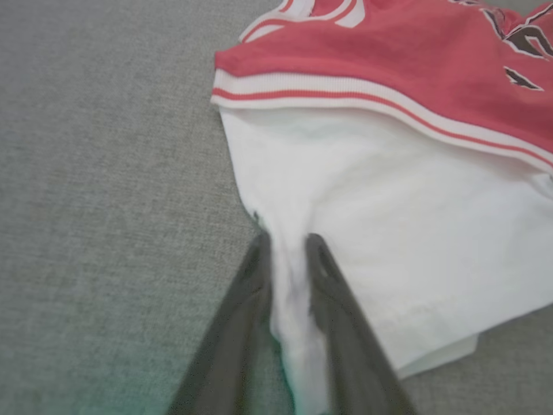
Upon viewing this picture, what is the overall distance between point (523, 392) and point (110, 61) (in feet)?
0.683

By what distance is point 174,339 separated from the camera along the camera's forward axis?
0.082 meters

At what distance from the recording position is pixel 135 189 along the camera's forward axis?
102 mm

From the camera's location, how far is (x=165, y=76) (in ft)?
0.420

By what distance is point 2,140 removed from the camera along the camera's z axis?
102 millimetres

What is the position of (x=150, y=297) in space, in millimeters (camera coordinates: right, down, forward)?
(-38, 28, 86)

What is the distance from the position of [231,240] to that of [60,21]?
0.138m

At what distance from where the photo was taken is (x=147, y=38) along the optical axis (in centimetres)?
13.9

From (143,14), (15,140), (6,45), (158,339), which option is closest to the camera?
(158,339)

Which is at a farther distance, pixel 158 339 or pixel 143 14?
pixel 143 14

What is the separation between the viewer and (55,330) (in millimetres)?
79

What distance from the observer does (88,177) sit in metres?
0.101

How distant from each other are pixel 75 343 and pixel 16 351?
15 mm

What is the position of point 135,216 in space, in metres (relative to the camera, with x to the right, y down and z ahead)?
(-0.048, 0.003, 0.097)

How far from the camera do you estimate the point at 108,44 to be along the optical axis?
0.436 feet

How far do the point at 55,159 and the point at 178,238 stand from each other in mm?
54

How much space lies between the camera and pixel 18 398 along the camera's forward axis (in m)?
0.070

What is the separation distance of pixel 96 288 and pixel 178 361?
33 millimetres

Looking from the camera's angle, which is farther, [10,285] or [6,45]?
[6,45]

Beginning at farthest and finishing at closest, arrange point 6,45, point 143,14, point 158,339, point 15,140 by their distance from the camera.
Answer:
point 143,14 > point 6,45 > point 15,140 > point 158,339

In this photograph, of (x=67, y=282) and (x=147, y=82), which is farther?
(x=147, y=82)

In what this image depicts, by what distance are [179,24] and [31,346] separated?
0.492 ft

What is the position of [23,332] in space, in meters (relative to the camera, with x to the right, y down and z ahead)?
(-0.071, 0.035, 0.077)
